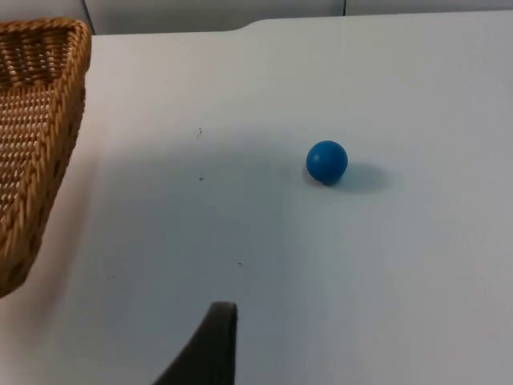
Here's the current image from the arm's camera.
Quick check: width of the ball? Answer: About 4.4 centimeters across.
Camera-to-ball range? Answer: Its depth is about 49.5 centimeters.
